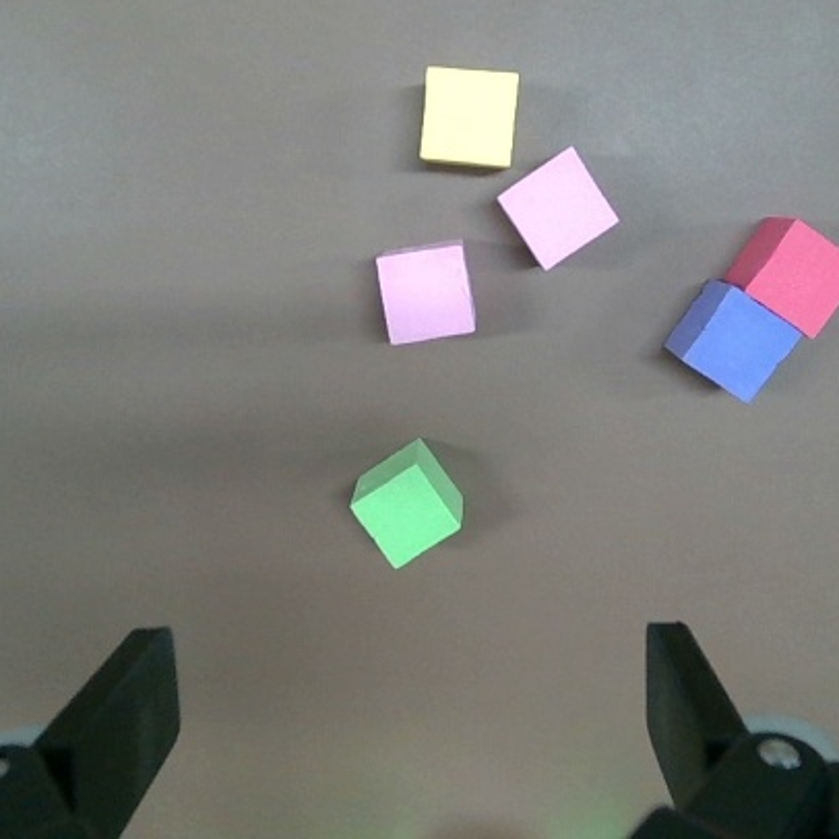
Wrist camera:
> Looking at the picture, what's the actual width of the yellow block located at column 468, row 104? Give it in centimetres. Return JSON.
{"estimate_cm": 5.9}
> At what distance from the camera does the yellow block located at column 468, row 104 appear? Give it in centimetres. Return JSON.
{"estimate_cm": 52.8}
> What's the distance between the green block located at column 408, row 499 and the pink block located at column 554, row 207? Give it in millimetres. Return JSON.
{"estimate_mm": 231}
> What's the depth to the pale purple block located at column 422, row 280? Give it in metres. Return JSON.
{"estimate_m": 0.554}
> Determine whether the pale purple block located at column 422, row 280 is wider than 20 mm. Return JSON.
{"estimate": true}
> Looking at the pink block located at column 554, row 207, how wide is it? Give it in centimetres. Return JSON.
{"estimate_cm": 5.9}
